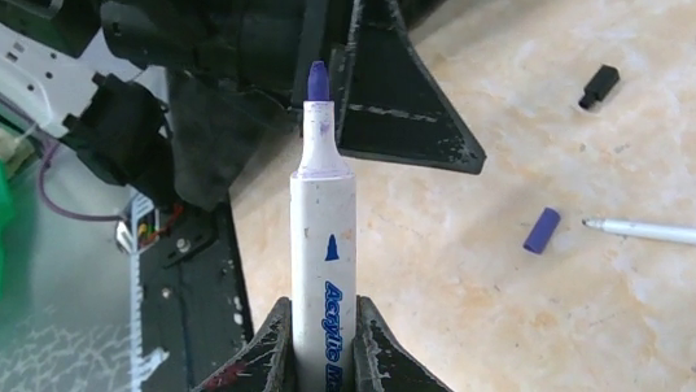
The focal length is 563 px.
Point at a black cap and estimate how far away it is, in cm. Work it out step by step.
Pixel: (600, 86)
Edge pixels: (581, 108), (614, 68)
Size in pixels = √((614 − 581)² + (108 − 68)²) = 52 px
True size ≈ 3.7 cm
Depth = focal length × true size / size in pixels = 563 × 3.7 / 52 = 40.1 cm
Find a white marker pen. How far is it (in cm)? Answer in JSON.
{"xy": [323, 243], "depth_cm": 10.4}
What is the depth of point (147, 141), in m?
0.533
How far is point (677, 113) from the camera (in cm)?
36.7
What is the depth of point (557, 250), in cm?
36.5
